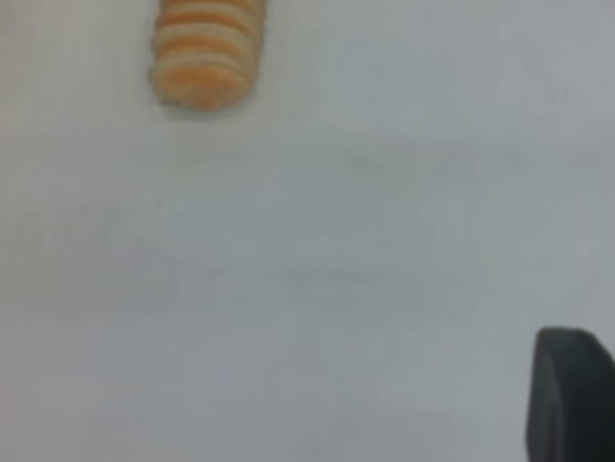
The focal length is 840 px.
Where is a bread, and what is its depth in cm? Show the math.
Location: (213, 6)
Endpoints: (160, 3), (262, 18)
Span in pixels = sqrt((262 - 160)^2 + (18 - 3)^2) = 103 px
Physical span: about 6.3 cm
Depth = focal length * physical span / span in pixels = 840 * 6.3 / 103 = 51.4 cm
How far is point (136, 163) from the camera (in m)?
0.491
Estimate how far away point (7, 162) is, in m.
0.488
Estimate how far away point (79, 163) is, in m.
0.489
